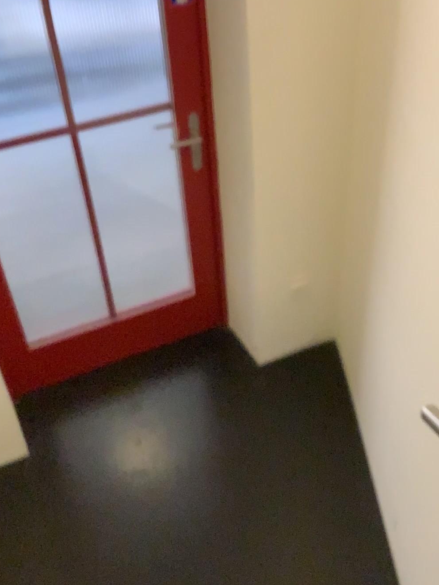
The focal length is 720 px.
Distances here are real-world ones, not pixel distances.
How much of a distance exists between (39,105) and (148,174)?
3.03ft

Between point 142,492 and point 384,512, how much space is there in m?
0.90

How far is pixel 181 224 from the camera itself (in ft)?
11.9

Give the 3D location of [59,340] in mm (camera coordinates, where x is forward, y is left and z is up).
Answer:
(3062, 679, -203)

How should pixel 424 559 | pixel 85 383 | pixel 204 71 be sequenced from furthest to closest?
pixel 85 383 > pixel 204 71 > pixel 424 559

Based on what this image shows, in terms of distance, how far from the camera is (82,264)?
3889 millimetres

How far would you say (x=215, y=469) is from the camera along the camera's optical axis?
276cm

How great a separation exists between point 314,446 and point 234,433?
0.33 metres

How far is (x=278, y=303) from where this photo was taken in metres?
2.99

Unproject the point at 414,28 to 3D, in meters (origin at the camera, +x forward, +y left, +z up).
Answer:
(1.72, -0.47, 0.63)

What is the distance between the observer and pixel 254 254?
2770 mm

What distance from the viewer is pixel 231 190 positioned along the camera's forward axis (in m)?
2.78

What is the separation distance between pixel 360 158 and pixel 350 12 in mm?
448

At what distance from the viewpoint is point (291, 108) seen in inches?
97.3

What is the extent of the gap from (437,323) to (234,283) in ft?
4.52

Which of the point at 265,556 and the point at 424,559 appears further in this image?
the point at 265,556

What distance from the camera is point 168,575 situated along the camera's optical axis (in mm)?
2417

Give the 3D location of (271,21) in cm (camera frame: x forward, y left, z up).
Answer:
(226, -16, 84)

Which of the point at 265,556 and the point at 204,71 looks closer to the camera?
the point at 265,556

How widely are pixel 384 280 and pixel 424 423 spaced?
538mm

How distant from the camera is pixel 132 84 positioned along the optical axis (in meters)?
3.01

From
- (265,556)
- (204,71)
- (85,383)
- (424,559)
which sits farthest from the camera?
(85,383)
